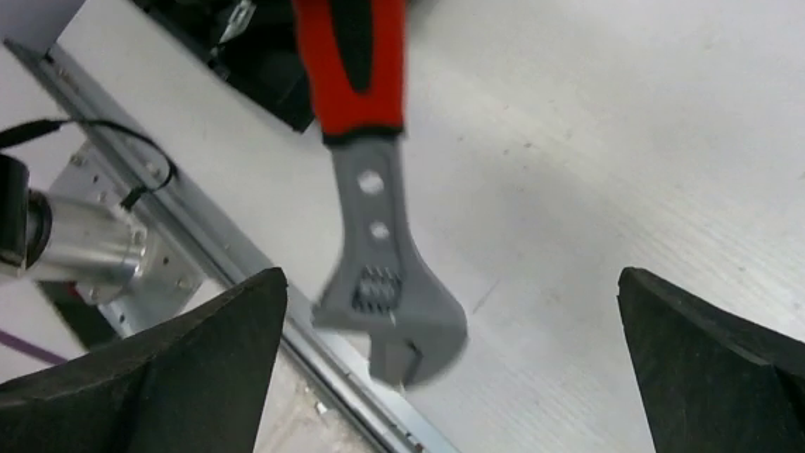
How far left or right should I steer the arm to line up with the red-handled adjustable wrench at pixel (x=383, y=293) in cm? left by 2.4 cm
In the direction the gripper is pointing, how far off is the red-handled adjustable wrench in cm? 2.6 cm
